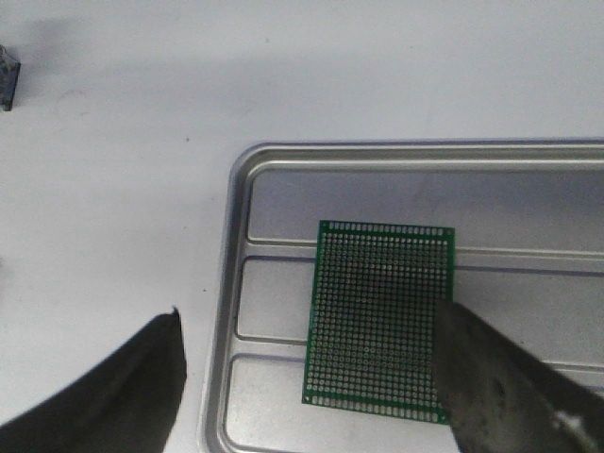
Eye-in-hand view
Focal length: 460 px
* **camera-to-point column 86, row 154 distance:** 25.9 cm.
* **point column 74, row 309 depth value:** 23.5 cm.
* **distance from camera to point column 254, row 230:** 22.6 cm.
